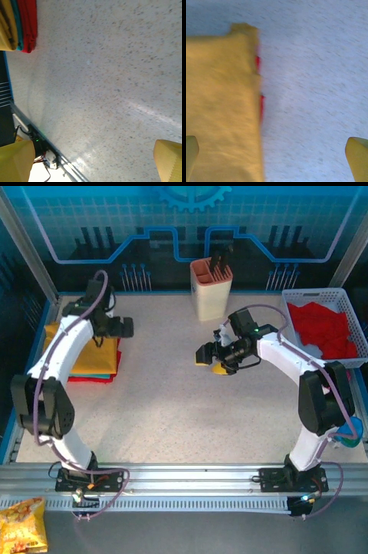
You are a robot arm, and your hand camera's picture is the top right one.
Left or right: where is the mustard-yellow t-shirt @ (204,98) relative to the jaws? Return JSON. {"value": "left"}
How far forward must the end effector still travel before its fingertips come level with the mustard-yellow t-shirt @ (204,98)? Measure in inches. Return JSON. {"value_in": 3}
